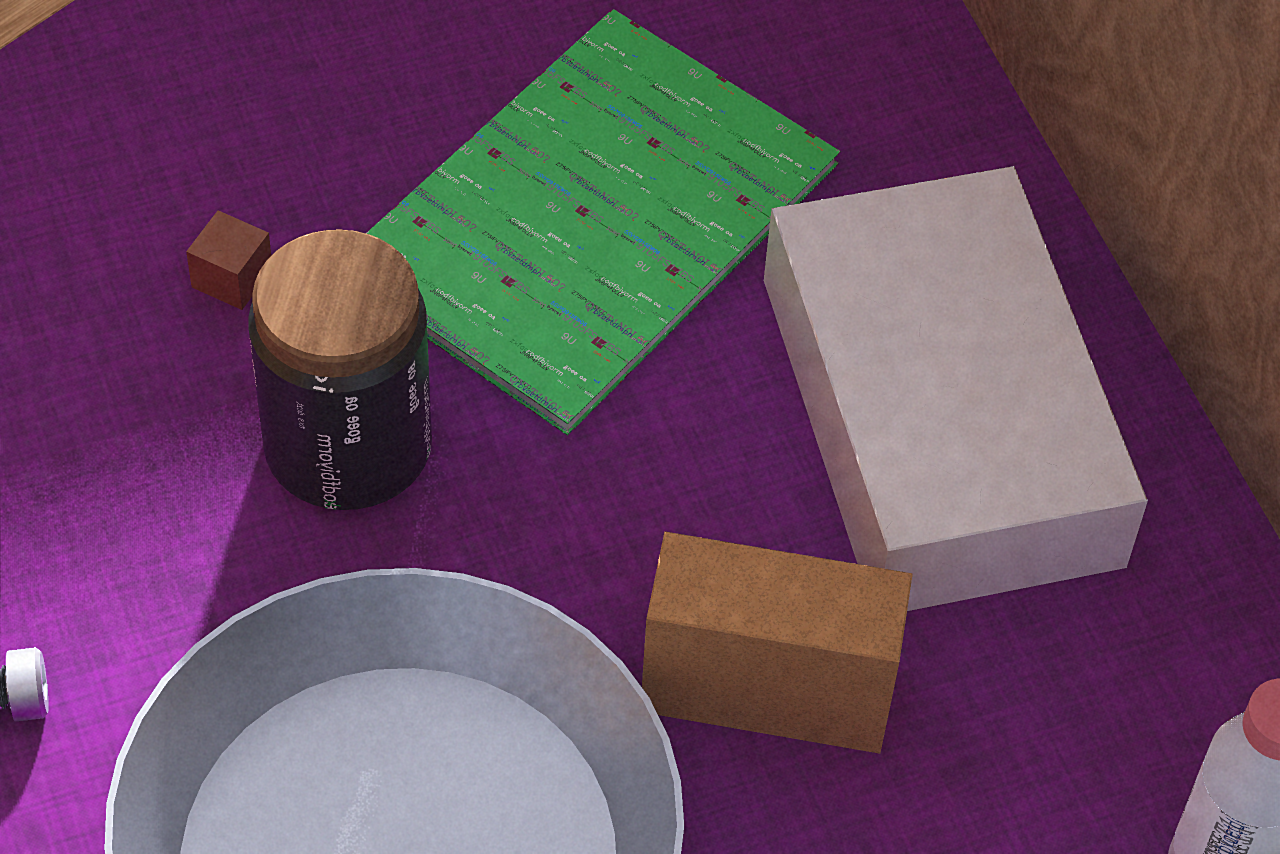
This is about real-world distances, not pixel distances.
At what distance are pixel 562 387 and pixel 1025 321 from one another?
21.8cm

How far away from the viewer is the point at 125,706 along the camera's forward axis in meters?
1.335

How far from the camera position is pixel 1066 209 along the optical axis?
4.950 feet

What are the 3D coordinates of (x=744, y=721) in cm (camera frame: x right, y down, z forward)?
(4.6, 12.9, 133.1)

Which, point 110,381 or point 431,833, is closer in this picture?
point 431,833

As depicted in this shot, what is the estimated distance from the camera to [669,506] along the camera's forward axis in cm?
140.3

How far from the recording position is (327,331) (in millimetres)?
1304

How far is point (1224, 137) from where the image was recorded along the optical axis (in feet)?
4.388

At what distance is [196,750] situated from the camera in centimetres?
130.7

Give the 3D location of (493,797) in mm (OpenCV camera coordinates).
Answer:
(-63, 160, 1311)

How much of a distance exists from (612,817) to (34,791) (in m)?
0.250

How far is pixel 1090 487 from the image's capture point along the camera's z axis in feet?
4.416

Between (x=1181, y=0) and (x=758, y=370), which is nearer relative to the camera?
(x=1181, y=0)

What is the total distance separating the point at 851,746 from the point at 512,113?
1.260 ft

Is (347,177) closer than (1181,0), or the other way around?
(1181,0)

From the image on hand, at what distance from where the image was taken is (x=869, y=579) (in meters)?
1.287

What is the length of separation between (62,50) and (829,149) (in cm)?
39.4
